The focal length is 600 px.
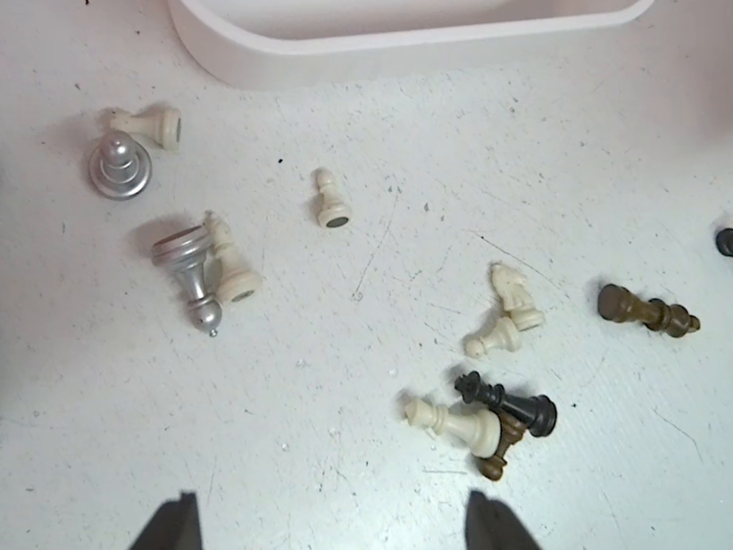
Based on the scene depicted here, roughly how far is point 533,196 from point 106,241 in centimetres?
21.0

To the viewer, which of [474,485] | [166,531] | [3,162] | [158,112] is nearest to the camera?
[166,531]

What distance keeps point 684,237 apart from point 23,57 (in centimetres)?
34.8

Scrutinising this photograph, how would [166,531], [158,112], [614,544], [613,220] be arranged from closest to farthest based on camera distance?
1. [166,531]
2. [158,112]
3. [614,544]
4. [613,220]

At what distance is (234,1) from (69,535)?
0.222 metres

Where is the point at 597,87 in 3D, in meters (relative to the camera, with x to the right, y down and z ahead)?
(0.131, -0.102, 0.342)

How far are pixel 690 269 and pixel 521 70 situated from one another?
0.139 m

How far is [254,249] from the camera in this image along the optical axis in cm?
26.4

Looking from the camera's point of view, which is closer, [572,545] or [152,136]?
[152,136]

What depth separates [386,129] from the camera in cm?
29.3

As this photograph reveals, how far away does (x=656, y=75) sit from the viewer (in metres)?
0.358

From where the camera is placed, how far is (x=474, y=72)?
31.5cm

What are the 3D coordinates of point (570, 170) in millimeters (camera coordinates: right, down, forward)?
(109, -55, 328)

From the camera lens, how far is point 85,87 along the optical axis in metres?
0.245

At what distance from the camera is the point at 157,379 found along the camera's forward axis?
0.801ft

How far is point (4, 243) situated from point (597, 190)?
290 mm

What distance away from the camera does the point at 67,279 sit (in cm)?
23.6

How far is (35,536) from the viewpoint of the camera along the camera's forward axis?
0.225 meters

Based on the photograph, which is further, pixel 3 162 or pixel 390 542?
pixel 390 542

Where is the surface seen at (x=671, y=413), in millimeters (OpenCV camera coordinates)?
(155, 64, 329)

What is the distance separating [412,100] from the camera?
30.0 centimetres

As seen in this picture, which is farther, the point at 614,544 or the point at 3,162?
the point at 614,544

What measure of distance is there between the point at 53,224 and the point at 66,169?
23 mm
